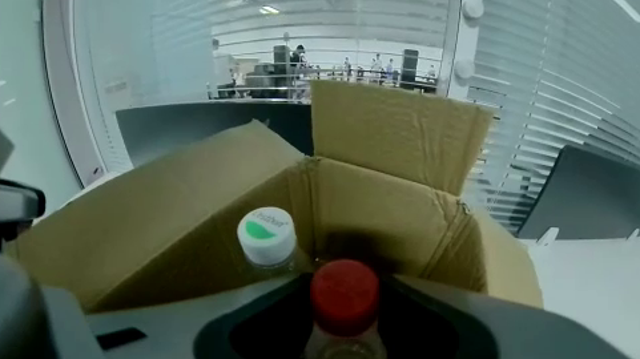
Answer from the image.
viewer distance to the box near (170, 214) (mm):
126
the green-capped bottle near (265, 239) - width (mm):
33
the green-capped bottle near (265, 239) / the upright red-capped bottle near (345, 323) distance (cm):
6.0
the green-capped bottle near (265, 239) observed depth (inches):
4.1
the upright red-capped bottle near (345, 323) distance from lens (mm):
82
